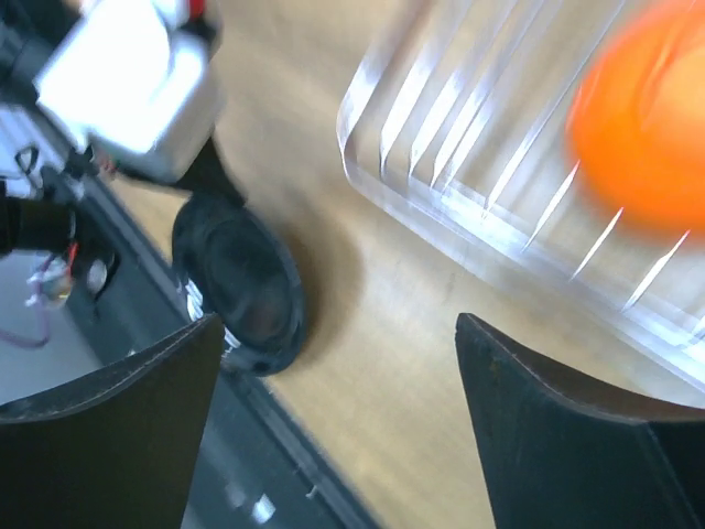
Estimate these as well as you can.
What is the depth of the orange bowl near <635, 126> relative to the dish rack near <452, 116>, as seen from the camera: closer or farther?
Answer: closer
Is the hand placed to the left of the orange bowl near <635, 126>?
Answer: yes
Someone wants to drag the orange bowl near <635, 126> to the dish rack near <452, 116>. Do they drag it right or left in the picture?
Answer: left
